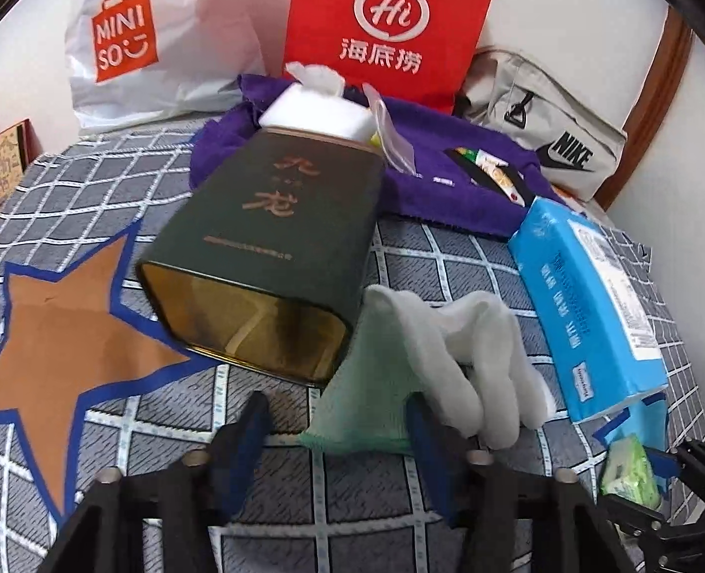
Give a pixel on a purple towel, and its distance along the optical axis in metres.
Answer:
(447, 183), 0.210 metres

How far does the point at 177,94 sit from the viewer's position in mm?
242

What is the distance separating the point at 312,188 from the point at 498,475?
0.119 metres

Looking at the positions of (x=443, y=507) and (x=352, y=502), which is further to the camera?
(x=352, y=502)

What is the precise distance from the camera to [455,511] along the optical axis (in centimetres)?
5.7

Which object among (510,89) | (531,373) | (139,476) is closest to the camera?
(139,476)

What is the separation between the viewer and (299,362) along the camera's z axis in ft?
0.388

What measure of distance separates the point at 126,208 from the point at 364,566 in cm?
26.1

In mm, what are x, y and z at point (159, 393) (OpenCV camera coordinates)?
(-86, 46, 112)

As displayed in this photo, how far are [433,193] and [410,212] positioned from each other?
0.074 feet

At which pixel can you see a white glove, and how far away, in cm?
(472, 353), 12.2 cm

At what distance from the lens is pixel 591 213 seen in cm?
40.7

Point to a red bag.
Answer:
(382, 28)

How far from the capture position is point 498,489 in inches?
2.27

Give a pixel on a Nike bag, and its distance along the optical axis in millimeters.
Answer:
[547,138], 346 millimeters

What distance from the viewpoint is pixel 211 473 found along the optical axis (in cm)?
6.3

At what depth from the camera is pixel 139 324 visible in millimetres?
129

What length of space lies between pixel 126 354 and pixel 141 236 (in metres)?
0.085

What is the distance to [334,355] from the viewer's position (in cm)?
10.8

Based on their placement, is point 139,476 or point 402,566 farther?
point 402,566

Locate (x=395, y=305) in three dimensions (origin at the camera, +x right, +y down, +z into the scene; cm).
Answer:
(1.5, 0.6, 10.4)

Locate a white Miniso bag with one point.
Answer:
(142,43)

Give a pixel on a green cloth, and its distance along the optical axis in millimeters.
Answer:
[362,388], 107 millimeters
